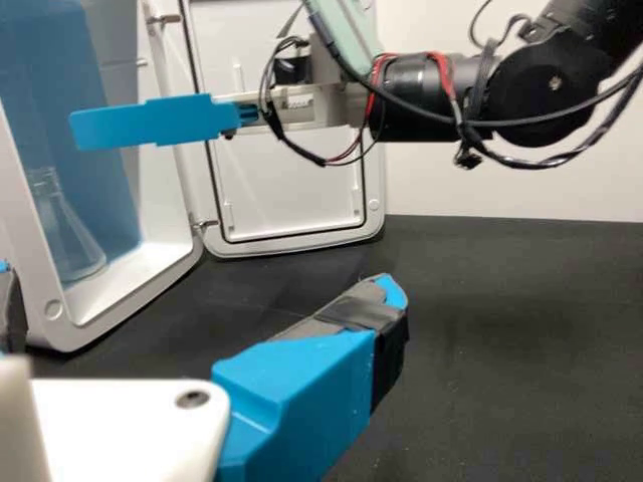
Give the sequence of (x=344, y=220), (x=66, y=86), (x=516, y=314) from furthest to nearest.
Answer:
(x=344, y=220) → (x=66, y=86) → (x=516, y=314)

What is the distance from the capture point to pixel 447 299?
49.6 cm

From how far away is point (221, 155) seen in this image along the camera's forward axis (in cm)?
61.4

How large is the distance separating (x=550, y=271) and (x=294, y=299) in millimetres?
305

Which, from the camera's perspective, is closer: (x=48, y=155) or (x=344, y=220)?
(x=48, y=155)

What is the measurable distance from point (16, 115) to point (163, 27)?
7.73 inches

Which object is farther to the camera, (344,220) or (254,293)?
(344,220)

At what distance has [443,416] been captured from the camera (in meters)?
0.337

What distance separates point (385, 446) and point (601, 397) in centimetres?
17.1

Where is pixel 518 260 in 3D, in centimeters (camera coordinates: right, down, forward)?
(25.4, 2.3, 57.5)

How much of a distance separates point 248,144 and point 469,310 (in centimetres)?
35.6

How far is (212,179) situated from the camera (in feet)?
2.048

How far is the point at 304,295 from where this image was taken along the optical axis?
537 mm

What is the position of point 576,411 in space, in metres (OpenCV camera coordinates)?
(0.187, 0.123, 0.331)

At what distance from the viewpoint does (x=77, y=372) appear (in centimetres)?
43.2

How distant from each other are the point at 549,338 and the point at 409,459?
0.196m

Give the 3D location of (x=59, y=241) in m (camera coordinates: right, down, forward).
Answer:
(-0.319, -0.001, 0.561)

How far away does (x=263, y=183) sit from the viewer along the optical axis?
0.637 meters

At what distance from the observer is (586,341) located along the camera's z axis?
407mm

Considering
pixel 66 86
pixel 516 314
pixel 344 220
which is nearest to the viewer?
pixel 516 314

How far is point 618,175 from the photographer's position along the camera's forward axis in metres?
0.666

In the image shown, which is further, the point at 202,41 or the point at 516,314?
the point at 202,41

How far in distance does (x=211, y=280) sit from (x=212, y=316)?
10.1cm
